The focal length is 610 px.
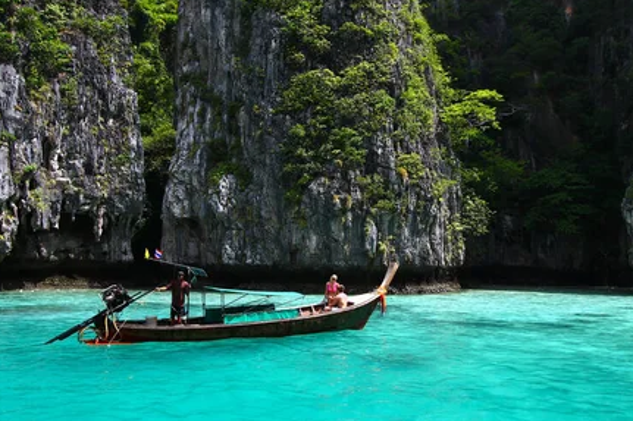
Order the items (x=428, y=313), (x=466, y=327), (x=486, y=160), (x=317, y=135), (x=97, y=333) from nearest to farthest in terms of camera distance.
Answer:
1. (x=97, y=333)
2. (x=466, y=327)
3. (x=428, y=313)
4. (x=317, y=135)
5. (x=486, y=160)

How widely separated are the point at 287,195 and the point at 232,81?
730 centimetres

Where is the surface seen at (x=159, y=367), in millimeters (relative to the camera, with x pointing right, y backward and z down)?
(-2899, -11091, 2899)

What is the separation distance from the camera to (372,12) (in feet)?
102

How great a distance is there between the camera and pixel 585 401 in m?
8.78

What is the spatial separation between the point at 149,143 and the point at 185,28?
23.5ft

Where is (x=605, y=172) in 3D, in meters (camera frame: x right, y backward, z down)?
(16.39, -35.30, -2.13)

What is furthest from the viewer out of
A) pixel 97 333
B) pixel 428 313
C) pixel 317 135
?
pixel 317 135

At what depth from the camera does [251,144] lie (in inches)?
1224

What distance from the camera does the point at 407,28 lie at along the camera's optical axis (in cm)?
3302

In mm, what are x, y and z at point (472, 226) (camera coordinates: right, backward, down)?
(8700, -34480, 925)

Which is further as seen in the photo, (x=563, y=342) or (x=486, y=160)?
(x=486, y=160)

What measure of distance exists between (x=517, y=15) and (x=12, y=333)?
3840 cm

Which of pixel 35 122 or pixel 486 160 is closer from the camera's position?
pixel 35 122

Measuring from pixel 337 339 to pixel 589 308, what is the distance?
12.3m

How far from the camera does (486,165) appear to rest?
3724 centimetres

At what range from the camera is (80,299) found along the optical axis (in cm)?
2470

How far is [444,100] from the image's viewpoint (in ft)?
117

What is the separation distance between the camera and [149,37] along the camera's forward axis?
129 feet

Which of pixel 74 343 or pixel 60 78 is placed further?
pixel 60 78

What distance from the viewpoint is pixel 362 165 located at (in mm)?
29262

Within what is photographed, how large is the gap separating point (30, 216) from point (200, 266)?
8.70 meters

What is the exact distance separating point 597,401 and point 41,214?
89.9ft
